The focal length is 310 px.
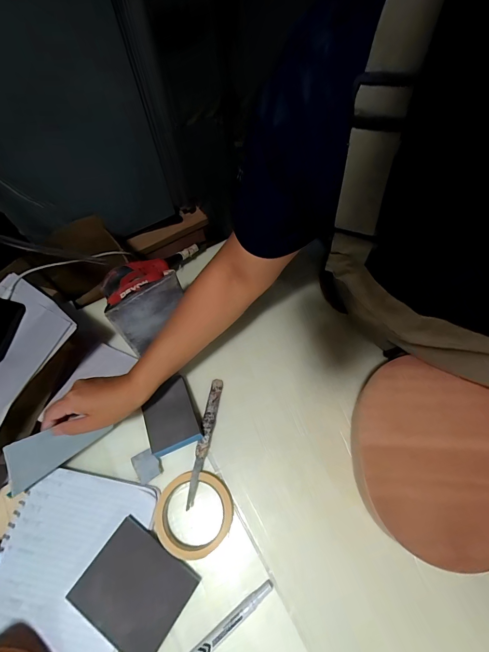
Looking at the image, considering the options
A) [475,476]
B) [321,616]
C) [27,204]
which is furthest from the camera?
[27,204]

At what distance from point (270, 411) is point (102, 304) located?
1.170 ft

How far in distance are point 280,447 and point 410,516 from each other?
0.176 metres

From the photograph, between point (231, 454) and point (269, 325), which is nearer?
point (231, 454)

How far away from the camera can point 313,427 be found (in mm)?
472

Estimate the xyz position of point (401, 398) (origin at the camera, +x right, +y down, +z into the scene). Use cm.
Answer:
(19.9, 9.1, 39.8)

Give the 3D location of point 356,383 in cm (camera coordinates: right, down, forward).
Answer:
(17.7, 9.0, 49.8)

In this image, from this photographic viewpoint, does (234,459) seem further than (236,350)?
No

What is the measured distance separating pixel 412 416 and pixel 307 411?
14.7 centimetres

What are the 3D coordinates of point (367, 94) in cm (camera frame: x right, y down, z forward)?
(7.3, -13.7, 18.7)

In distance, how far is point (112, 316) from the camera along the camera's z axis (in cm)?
43.4

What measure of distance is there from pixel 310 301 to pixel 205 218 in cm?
43.5

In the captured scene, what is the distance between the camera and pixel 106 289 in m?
0.522

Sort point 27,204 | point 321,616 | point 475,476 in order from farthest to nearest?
point 27,204, point 321,616, point 475,476

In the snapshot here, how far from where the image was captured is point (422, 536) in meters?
0.339

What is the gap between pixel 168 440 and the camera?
1.415 ft

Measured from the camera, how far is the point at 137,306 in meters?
0.446

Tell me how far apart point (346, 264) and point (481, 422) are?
0.898 ft

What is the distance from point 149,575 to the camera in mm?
380

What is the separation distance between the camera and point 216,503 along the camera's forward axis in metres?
0.422

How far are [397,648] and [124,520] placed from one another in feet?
1.250

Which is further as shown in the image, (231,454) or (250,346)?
(250,346)

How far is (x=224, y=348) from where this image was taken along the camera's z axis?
0.521m
